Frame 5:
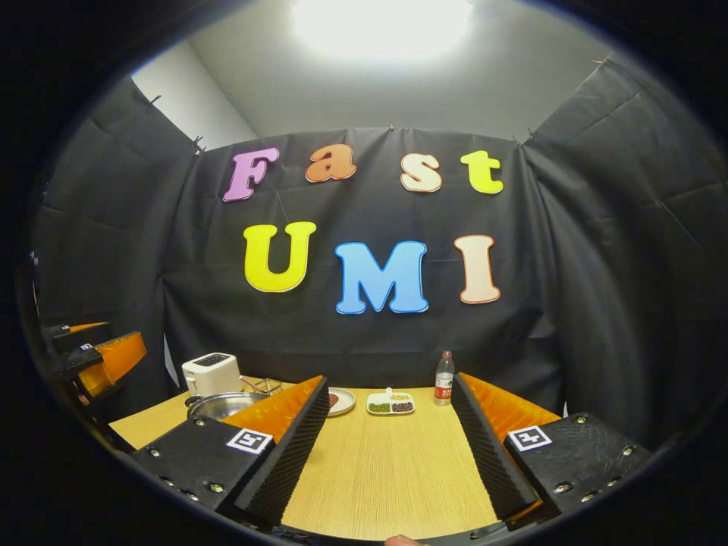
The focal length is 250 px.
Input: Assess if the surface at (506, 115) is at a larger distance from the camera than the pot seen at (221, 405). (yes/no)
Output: yes
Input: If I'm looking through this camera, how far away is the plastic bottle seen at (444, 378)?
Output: 68.7 centimeters
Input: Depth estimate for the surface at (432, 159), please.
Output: 98.5 centimeters
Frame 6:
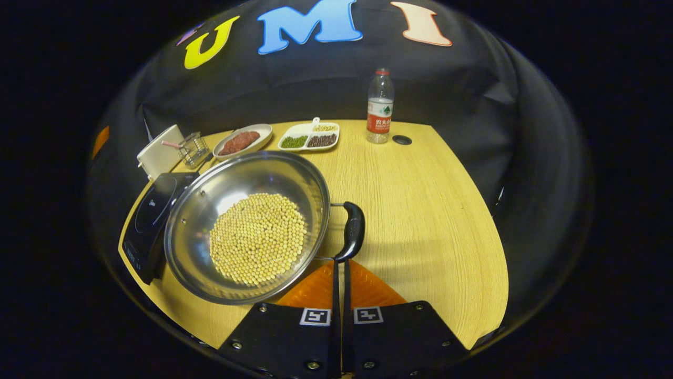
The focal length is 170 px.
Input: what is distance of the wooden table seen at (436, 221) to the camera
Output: 22.9 centimeters
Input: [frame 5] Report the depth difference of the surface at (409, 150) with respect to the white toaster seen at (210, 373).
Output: 39.5 centimeters
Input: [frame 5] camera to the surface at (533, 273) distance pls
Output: 81.6 centimeters
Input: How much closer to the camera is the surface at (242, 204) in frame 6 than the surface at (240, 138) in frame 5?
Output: 192.4 centimeters
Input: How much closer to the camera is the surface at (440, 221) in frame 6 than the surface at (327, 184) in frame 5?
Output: 76.8 centimeters
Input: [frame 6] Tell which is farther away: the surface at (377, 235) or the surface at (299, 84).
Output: the surface at (299, 84)
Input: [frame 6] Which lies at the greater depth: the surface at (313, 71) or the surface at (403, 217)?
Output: the surface at (313, 71)
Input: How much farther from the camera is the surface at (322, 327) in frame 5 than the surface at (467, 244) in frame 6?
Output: 72.7 centimeters
